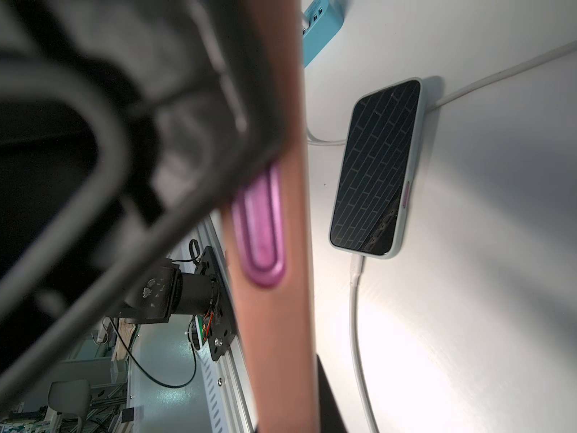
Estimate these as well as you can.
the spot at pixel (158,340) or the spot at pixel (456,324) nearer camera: spot at pixel (456,324)
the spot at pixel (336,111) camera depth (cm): 30.5
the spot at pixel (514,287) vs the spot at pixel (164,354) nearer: spot at pixel (514,287)
